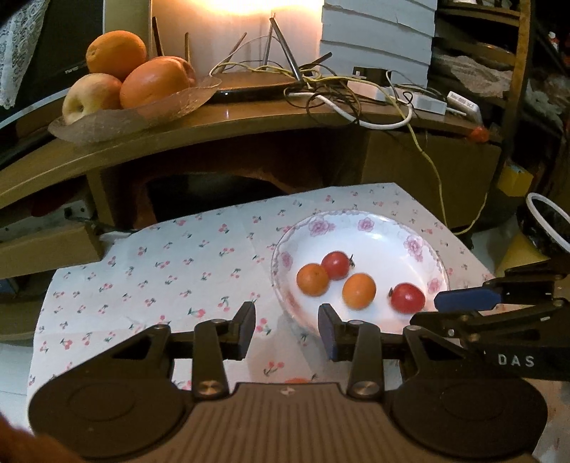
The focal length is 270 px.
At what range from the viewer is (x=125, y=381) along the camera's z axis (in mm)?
55

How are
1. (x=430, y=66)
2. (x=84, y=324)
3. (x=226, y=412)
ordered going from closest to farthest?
(x=226, y=412), (x=84, y=324), (x=430, y=66)

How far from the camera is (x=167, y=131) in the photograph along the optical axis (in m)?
0.26

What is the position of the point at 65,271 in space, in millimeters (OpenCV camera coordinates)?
(-302, 34, 267)

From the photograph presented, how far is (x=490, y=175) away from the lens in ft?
1.71

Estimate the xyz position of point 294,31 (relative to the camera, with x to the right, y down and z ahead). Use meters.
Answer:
(0.018, -0.563, 0.525)

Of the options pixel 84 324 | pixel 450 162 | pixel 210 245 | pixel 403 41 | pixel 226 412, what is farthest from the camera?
pixel 403 41

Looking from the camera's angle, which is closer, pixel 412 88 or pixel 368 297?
pixel 368 297

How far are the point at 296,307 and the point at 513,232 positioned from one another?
109.0 cm

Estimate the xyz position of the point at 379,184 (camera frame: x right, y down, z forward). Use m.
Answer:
(0.161, -0.109, 0.434)

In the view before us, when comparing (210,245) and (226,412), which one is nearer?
(226,412)

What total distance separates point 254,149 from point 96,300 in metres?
0.33

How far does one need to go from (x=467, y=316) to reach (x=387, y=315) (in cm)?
11.5

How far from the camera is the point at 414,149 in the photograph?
0.41 metres

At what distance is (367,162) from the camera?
1.349 ft

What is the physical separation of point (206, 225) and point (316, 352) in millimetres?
217

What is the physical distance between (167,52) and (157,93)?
420mm

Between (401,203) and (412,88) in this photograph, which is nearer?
(401,203)

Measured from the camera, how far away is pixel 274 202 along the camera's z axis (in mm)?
380

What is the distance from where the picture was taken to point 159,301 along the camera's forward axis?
0.25 meters

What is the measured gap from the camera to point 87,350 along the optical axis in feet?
0.64

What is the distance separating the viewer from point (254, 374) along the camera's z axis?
0.673ft

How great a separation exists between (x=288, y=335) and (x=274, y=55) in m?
0.67
